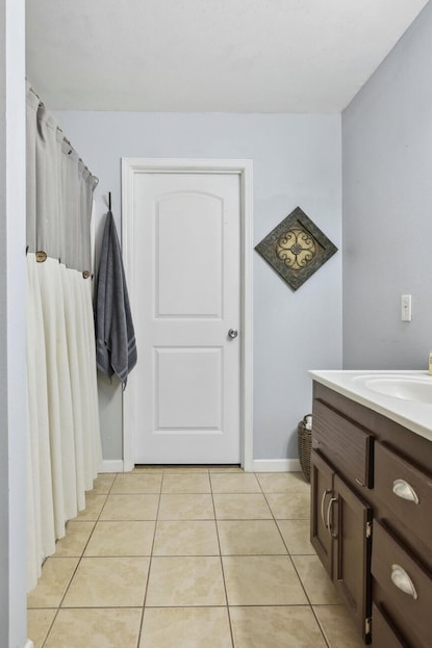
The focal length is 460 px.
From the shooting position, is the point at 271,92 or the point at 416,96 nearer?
the point at 416,96

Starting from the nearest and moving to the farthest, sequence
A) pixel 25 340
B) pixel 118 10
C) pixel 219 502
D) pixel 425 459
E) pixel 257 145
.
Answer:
1. pixel 425 459
2. pixel 25 340
3. pixel 118 10
4. pixel 219 502
5. pixel 257 145

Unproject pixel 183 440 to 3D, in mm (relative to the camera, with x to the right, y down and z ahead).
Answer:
(-220, 776, 3066)

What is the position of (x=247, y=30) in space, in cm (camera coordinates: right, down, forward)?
(14, -135, 211)

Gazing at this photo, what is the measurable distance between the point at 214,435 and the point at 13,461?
195 centimetres

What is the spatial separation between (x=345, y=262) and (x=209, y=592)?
6.79ft

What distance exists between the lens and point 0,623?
1208mm

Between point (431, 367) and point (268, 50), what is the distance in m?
1.69

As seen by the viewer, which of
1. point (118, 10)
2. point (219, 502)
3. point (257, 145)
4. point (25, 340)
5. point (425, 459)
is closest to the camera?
point (425, 459)

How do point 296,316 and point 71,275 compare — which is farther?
point 296,316

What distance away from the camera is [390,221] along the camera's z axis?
233cm

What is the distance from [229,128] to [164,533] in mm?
2402

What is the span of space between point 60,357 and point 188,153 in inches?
63.8

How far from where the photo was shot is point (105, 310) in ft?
9.17

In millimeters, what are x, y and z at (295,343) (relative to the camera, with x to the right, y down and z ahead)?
(511, 128, 3033)

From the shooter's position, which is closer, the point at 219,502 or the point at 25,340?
the point at 25,340

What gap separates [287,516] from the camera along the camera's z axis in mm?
2375

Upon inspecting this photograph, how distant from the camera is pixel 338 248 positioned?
303 cm

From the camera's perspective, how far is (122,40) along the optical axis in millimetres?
2149

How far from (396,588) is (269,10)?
2.16 m

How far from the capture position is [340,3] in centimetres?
195

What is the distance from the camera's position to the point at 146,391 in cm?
304

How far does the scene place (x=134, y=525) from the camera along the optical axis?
2252 mm
